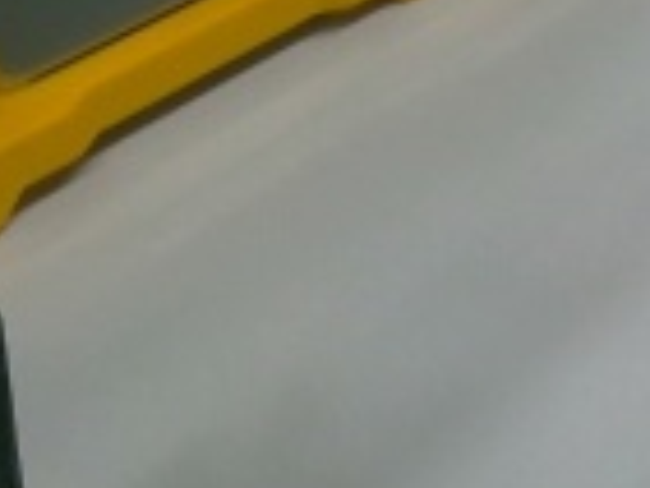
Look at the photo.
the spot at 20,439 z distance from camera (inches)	8.5
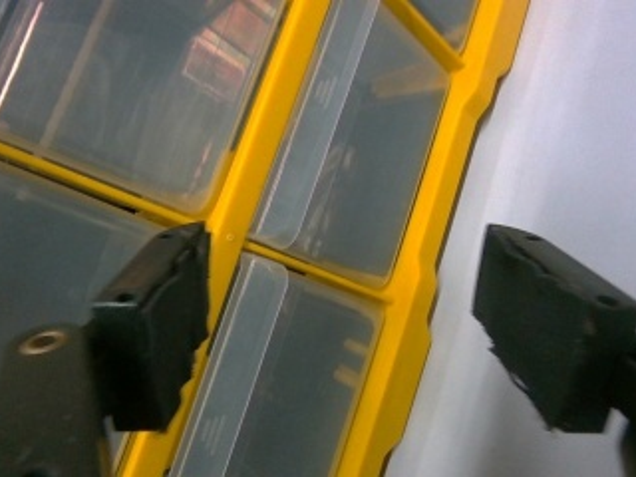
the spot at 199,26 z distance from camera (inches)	5.3
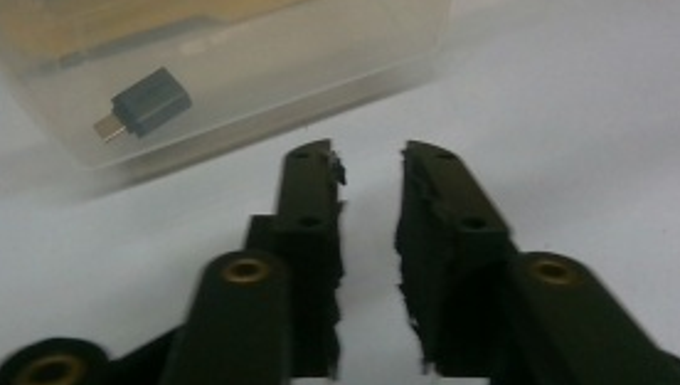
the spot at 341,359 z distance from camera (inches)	5.5
